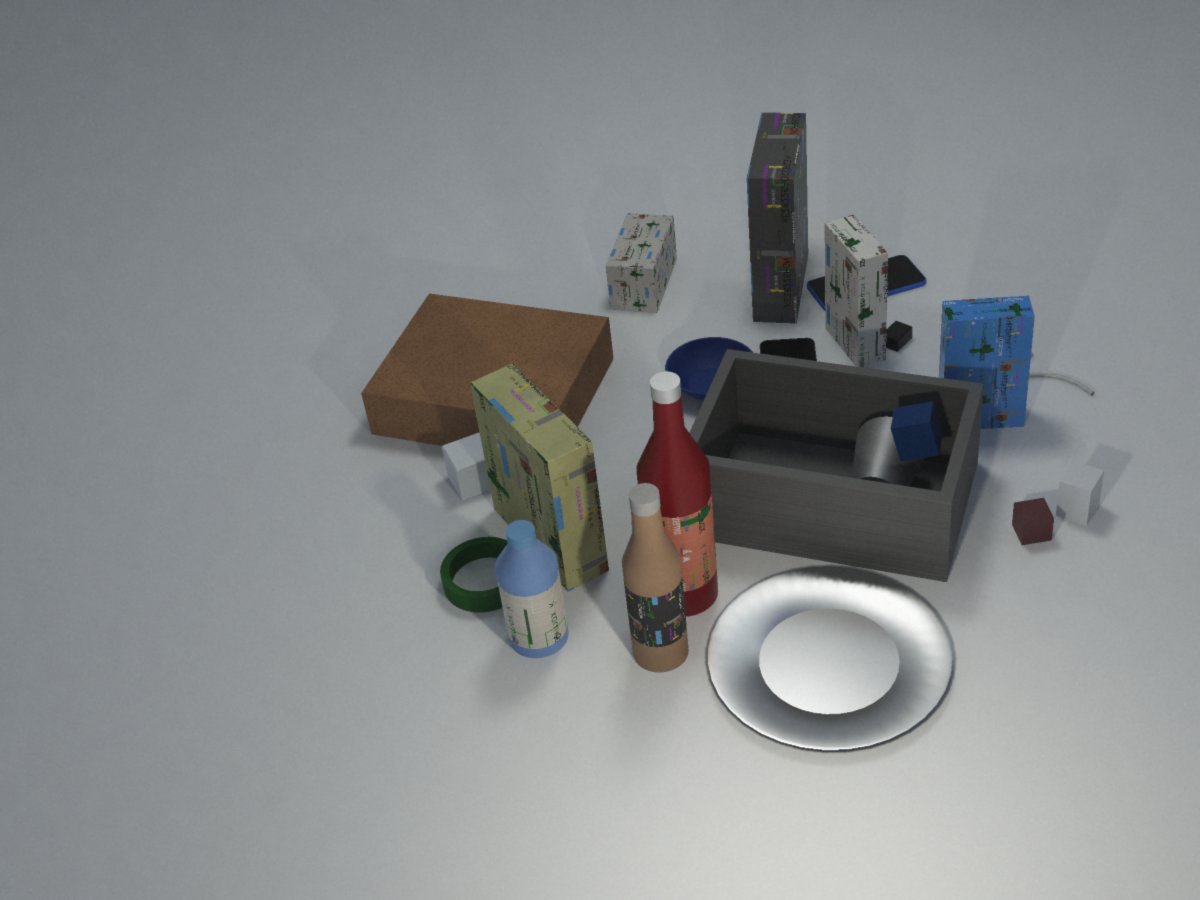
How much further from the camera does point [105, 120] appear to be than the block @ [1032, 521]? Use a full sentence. Point [105, 120] sits deeper in the scene than the block @ [1032, 521], by 3.1 ft.
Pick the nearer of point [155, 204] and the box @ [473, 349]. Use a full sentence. Depth-wise, of point [155, 204] and the box @ [473, 349], the nearer is the box @ [473, 349].
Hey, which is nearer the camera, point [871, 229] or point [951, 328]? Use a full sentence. Of point [871, 229] and point [951, 328], nearest the camera position is point [951, 328].
